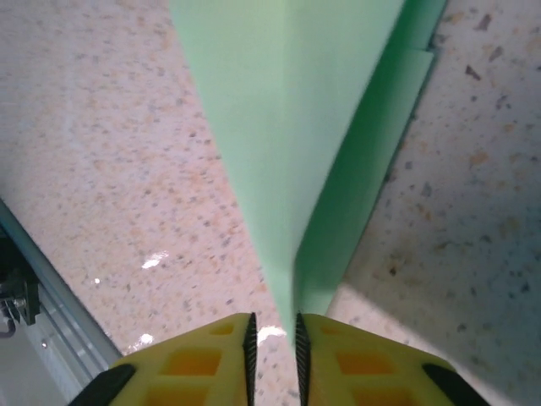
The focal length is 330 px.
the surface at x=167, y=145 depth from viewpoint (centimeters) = 15
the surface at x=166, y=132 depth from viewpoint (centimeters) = 15
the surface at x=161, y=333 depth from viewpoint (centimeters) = 19
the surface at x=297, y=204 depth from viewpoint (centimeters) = 11
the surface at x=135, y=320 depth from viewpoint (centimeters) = 21
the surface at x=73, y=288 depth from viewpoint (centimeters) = 27
